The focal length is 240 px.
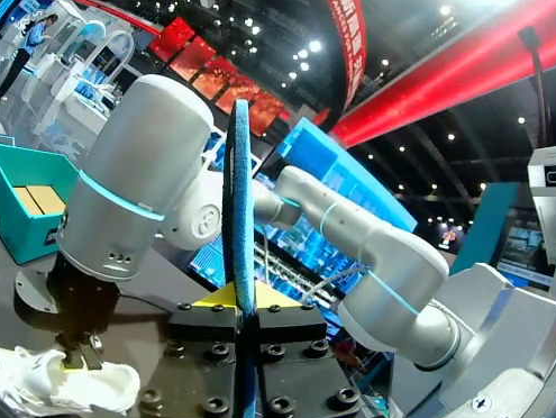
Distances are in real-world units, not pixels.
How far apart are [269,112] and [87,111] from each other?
4.494m

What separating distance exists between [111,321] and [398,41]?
16.407 feet

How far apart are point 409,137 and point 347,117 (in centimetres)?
157.2

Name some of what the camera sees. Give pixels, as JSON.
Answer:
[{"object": "shoe", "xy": [36, 382]}, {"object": "insole", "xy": [235, 175]}, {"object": "shoebox", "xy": [2, 191]}]

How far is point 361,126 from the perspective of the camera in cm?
479.6

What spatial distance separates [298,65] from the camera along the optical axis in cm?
485.8

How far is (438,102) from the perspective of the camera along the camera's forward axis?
9.846ft

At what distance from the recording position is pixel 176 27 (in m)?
4.684

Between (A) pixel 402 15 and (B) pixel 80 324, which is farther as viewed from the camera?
(A) pixel 402 15

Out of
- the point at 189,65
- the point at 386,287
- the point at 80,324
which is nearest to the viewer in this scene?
the point at 80,324

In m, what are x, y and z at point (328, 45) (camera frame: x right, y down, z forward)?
(1.096, -3.255, 3.899)

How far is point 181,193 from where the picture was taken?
21.2 centimetres

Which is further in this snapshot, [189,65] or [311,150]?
[189,65]

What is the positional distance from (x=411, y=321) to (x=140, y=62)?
23.134 feet

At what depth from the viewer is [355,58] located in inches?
152.15

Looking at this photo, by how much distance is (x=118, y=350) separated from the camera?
362mm

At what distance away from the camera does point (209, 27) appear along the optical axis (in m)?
4.906

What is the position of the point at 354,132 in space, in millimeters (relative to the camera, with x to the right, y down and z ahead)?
(1765, -1722, 5033)
